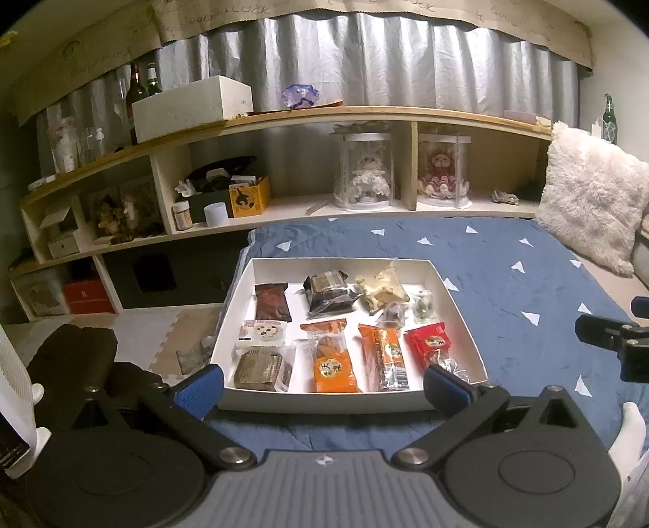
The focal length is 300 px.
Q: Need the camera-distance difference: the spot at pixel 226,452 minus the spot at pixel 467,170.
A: -0.697 m
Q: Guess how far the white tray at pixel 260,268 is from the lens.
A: 0.522 m
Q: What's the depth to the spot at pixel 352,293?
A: 0.473 m
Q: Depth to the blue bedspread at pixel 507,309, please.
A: 0.479 m
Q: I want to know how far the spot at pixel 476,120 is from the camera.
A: 0.624 m
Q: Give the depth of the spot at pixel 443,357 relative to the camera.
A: 0.369 m
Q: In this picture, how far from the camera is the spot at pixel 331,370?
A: 0.352 m
